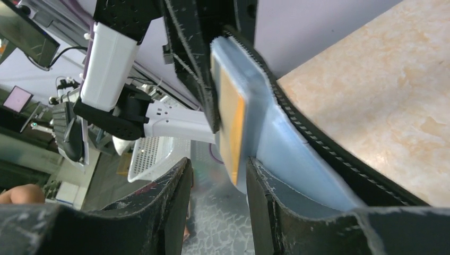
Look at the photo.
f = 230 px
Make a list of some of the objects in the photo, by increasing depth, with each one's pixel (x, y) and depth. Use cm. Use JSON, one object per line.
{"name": "black monitor", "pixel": [16, 27], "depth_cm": 51.4}
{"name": "white plastic basket", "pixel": [152, 157], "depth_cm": 90.7}
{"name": "black monitor", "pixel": [18, 98], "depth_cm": 291.6}

